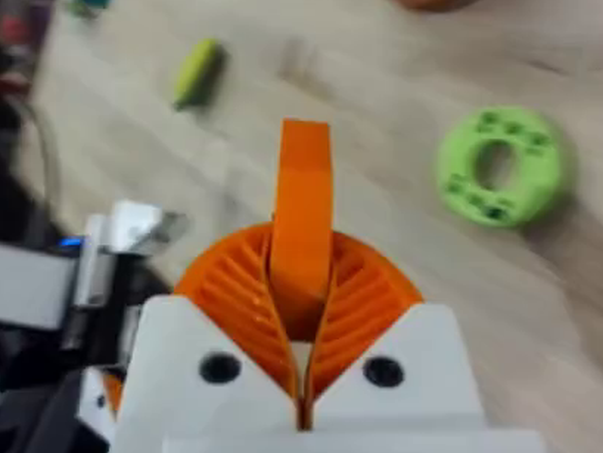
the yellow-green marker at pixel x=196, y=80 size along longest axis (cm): 8.4
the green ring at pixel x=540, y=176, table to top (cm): 2.1
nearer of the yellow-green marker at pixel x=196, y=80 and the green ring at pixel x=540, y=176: green ring
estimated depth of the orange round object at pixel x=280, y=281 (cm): 11.8
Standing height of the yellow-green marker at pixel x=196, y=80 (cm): 2.9
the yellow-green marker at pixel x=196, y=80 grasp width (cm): 4.5
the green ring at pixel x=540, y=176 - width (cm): 9.1
